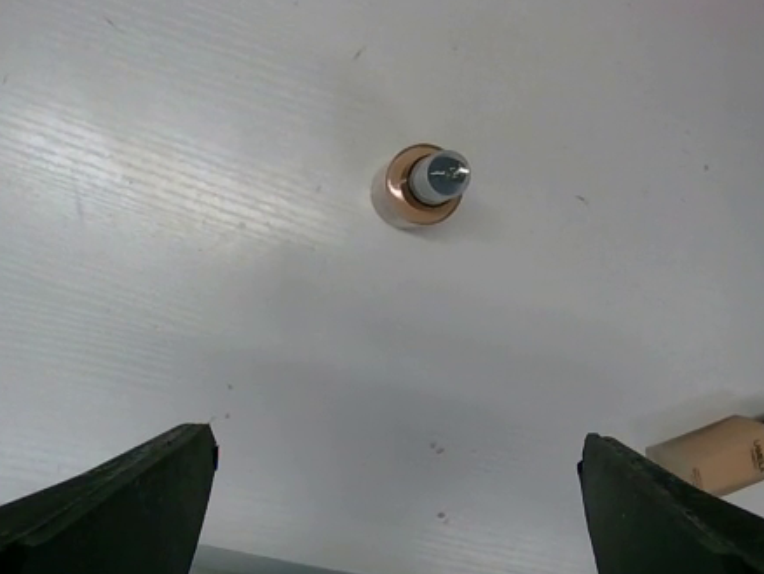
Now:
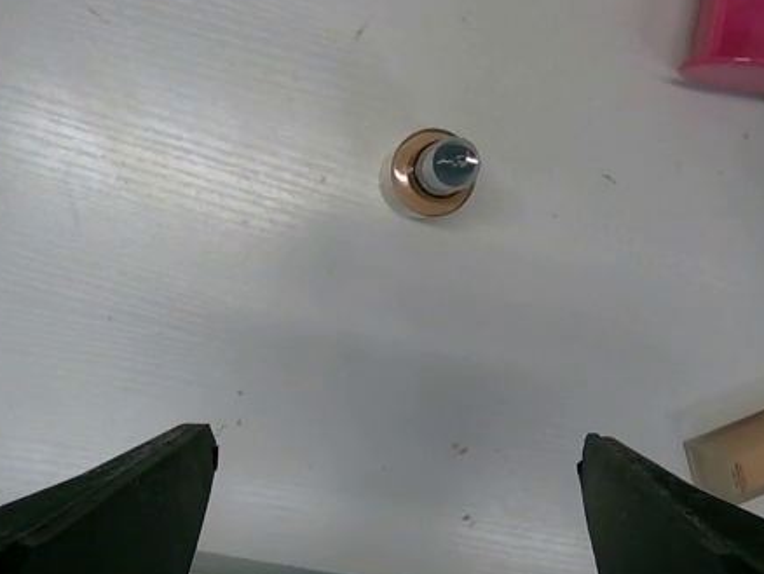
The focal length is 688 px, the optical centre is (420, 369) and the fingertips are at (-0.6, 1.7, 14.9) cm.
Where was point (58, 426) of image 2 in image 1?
[49, 414]
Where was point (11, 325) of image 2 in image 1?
[9, 313]
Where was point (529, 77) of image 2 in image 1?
[513, 102]
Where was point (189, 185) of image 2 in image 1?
[190, 187]
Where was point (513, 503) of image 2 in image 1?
[485, 503]
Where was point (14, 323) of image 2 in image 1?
[12, 311]
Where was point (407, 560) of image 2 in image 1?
[381, 556]
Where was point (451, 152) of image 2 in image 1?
[444, 164]
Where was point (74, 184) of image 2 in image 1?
[80, 180]
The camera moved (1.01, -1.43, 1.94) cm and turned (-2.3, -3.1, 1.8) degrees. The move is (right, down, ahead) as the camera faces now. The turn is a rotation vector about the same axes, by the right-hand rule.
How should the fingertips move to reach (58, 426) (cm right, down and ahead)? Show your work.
Match in image 1: (49, 414)
Lens distortion: small
Without the rotation = (49, 414) rotated by (2.3, 3.1, -1.8) degrees = (98, 396)
Disparity in x = 98 − 58 = 40 px
Pixels from centre = 98 − 420 = -322 px
Depth = (focal length × move right − pixels from centre × move ahead) ÷ disparity = (688 × 1.01 − (-322) × 1.94) ÷ 40 = (694.88 − (-624.68)) ÷ 40 = 1319.56 ÷ 40 = 33.0 cm
Right of the camera ≈ -17.5 cm
Down from the camera ≈ 2.8 cm
Offset = (right, down, depth) − fingertips = (-17.5, 2.8, 33.0) − (-0.6, 1.7, 14.9) = (-16.9, 1.1, 18.1) cm
Between the fingers? no
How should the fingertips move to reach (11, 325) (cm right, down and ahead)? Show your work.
Match in image 1: (9, 313)
Lens distortion: small
Without the rotation = (9, 313) rotated by (2.3, 3.1, -1.8) degrees = (55, 299)
Disparity in x = 55 − 11 = 44 px
Pixels from centre = 55 − 420 = -365 px
Depth = (focal length × move right − pixels from centre × move ahead) ÷ disparity = (688 × 1.01 − (-365) × 1.94) ÷ 44 = (694.88 − (-708.1)) ÷ 44 = 1402.98 ÷ 44 = 31.9 cm
Right of the camera ≈ -19.2 cm
Down from the camera ≈ -2.1 cm
Offset = (right, down, depth) − fingertips = (-19.2, -2.1, 31.9) − (-0.6, 1.7, 14.9) = (-18.6, -3.8, 17.0) cm
Between the fingers? no
